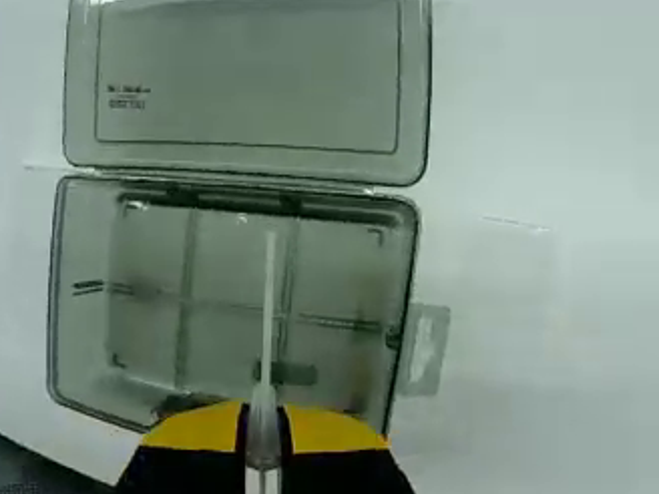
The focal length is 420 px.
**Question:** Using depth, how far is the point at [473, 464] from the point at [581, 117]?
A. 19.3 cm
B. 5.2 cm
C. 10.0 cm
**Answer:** A

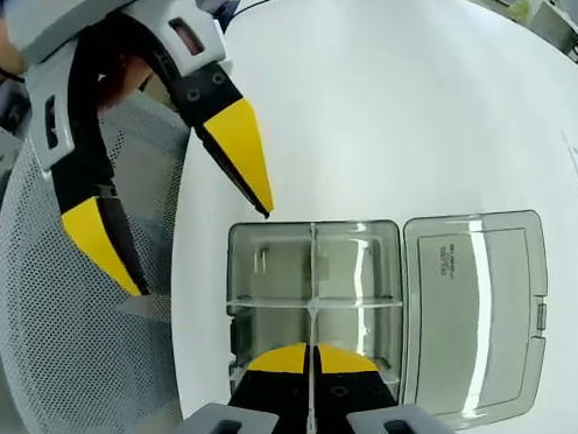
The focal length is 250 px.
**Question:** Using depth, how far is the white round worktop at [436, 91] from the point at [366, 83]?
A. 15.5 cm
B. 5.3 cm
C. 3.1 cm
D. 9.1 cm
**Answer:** D

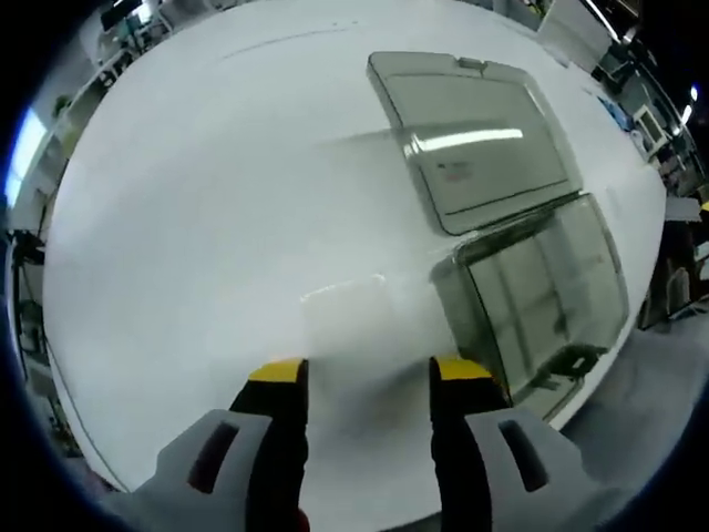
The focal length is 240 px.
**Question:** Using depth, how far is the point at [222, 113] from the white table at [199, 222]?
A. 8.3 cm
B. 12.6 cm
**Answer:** B

